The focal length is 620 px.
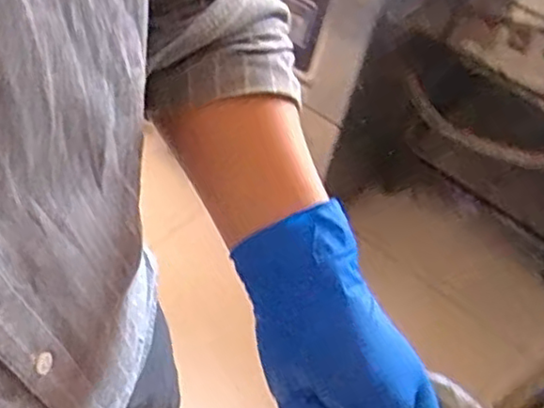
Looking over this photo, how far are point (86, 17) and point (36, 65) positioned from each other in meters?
0.03

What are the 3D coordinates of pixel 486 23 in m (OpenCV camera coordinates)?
(0.462, -0.401, 1.581)

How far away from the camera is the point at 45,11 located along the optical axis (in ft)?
0.70

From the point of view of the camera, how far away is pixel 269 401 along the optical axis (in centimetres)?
137.6

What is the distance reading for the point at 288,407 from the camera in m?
0.35

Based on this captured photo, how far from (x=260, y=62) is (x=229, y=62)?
0.02 metres

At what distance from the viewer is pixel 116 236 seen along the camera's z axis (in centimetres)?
32.5

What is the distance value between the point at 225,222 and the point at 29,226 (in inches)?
5.01

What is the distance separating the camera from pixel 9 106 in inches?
8.54

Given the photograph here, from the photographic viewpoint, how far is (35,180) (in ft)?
0.85

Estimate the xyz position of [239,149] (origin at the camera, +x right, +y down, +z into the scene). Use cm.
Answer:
(-2.0, -3.0, 35.8)

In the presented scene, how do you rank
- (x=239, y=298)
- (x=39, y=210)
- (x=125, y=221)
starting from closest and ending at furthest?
(x=39, y=210) < (x=125, y=221) < (x=239, y=298)

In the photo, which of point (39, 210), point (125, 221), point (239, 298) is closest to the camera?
point (39, 210)

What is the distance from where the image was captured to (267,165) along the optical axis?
0.36 meters

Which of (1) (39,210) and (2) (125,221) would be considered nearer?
(1) (39,210)

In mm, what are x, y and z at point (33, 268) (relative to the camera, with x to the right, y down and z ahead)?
(-111, 29, 274)

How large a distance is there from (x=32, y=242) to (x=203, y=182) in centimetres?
12.3

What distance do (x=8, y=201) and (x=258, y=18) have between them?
0.595 feet

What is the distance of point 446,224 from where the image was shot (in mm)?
1852

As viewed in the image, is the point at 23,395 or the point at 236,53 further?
the point at 236,53

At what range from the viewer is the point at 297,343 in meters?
0.34

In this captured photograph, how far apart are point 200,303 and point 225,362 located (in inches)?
5.92
